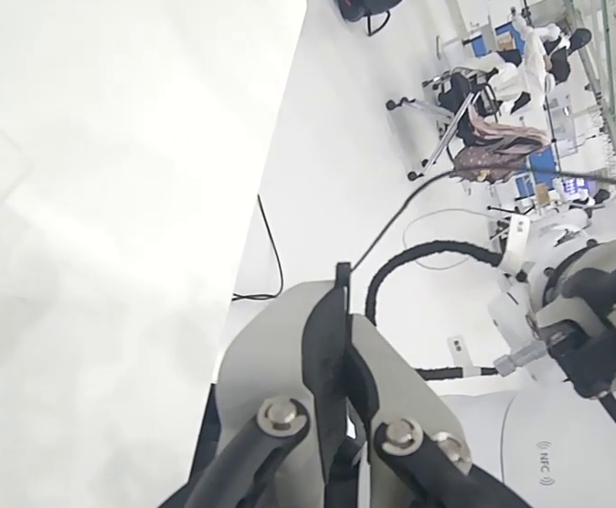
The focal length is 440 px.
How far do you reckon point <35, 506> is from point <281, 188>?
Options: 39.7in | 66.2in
66.2in
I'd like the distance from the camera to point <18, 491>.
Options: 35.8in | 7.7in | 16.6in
7.7in
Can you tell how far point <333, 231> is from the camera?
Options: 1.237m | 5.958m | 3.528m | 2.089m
2.089m
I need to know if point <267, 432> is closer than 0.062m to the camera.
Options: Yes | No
No
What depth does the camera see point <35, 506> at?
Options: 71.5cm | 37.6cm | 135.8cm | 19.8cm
19.8cm
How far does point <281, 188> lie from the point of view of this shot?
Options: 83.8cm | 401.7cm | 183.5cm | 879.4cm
183.5cm
